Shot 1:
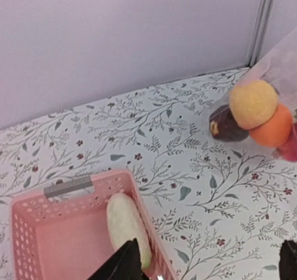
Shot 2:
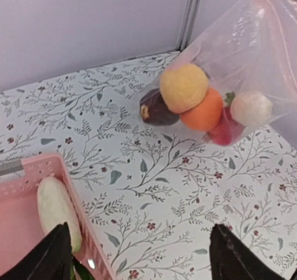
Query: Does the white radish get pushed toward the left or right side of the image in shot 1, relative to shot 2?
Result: right
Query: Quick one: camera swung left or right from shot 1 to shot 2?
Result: right
